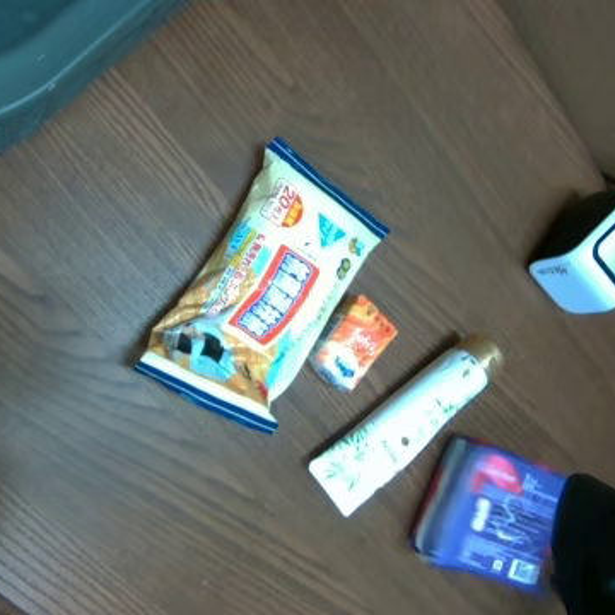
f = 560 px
<question>Please estimate how far the orange packet lies ahead of the gripper tips along its pointing axis. Answer in cm.</question>
<answer>36.6 centimeters</answer>
<question>Are my fingertips within 20 centimeters of the snack bag at pixel (234,339)? Write 1 for yes and 0 for no.</question>
<answer>0</answer>
<question>Does reaching the orange packet mean moving the hand left or right?</question>
<answer>right</answer>
